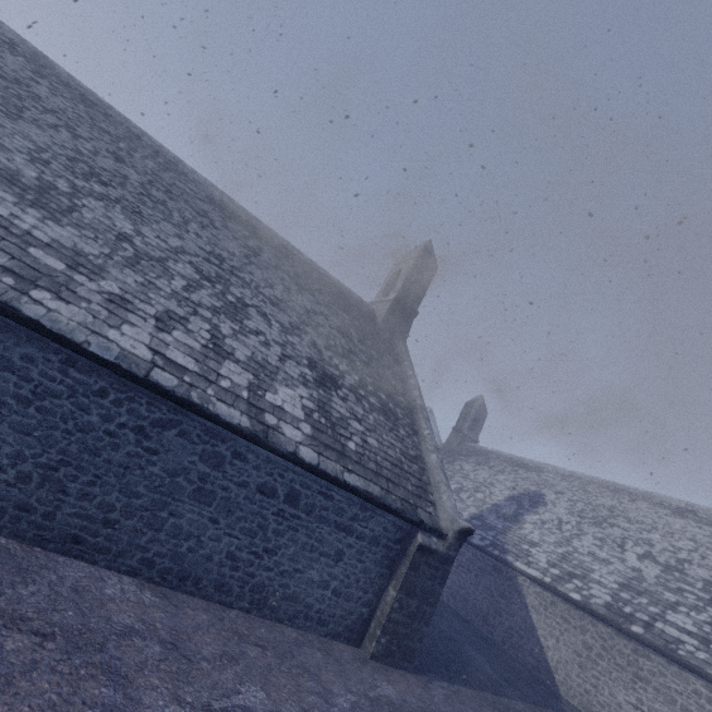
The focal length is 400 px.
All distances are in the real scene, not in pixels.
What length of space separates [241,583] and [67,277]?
6.22 metres

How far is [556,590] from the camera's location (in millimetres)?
15293

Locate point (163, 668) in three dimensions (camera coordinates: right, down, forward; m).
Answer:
(-2.36, 3.83, 5.04)

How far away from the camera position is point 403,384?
13456 millimetres

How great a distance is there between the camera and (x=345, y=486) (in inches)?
328

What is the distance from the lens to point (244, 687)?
550 cm

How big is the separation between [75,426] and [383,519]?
20.3ft

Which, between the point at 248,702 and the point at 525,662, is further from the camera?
the point at 525,662

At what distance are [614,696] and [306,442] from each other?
1324 cm

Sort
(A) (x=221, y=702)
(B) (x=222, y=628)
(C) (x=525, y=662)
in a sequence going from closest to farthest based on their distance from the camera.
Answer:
(A) (x=221, y=702) → (B) (x=222, y=628) → (C) (x=525, y=662)

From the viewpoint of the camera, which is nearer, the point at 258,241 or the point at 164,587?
the point at 164,587

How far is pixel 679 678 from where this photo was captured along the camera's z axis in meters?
11.8

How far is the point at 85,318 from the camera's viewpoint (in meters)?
6.48

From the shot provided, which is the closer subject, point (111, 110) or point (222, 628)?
point (222, 628)

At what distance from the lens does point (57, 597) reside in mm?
5240

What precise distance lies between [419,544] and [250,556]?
3705 mm

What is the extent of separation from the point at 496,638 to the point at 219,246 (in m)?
17.7

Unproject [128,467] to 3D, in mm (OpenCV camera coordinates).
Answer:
(-3718, 1818, 6614)

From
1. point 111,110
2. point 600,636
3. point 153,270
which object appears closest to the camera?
point 153,270

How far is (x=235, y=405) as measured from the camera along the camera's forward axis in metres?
7.55

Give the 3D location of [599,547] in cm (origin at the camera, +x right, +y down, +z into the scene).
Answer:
(1016, 798, 1714)

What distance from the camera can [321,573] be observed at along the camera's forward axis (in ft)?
27.2

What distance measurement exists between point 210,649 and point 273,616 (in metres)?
2.10
